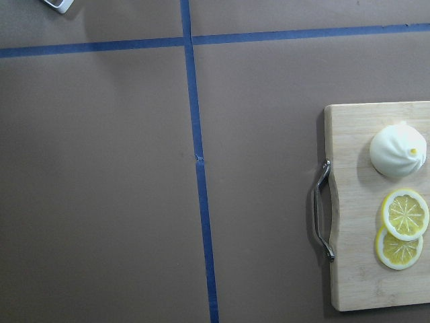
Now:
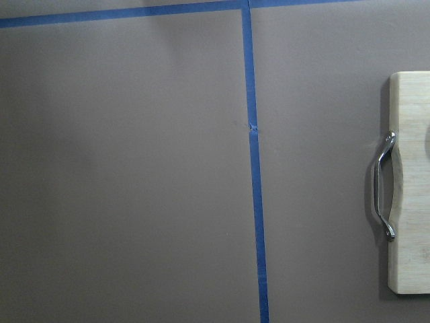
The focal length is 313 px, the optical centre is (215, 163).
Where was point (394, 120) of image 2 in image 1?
[329, 148]
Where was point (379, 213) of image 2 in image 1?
[319, 236]
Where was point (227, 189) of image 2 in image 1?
[176, 219]
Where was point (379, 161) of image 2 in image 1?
[317, 187]
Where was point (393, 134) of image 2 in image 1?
[328, 162]
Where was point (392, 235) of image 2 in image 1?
[332, 256]
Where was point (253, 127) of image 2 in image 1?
[199, 158]
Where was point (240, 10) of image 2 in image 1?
[183, 47]
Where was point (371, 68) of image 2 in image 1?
[307, 101]
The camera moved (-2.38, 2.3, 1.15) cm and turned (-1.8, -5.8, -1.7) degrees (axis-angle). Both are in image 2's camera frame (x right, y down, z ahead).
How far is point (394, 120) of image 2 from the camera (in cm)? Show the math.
Match in image 1: (329, 148)
Lens distortion: small
Corrected for the turn = (329, 148) rotated by (1.8, 5.8, 1.7) degrees = (367, 141)
Parallax in x = 367 − 394 = -27 px
Pixels from centre = 367 − 215 = 152 px
Depth = (focal length × move right − pixels from centre × move ahead) ÷ parallax = (313 × (-2.38) − 152 × 1.15) ÷ (-27) = (-744.94 − 174.8) ÷ (-27) = -919.74 ÷ (-27) = 34.1 cm
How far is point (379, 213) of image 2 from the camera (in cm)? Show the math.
Match in image 1: (319, 236)
Lens distortion: small
Corrected for the turn = (319, 236) rotated by (1.8, 5.8, 1.7) degrees = (352, 232)
Parallax in x = 352 − 379 = -27 px
Pixels from centre = 352 − 215 = 137 px
Depth = (focal length × move right − pixels from centre × move ahead) ÷ parallax = (313 × (-2.38) − 137 × 1.15) ÷ (-27) = (-744.94 − 157.55) ÷ (-27) = -902.49 ÷ (-27) = 33.4 cm
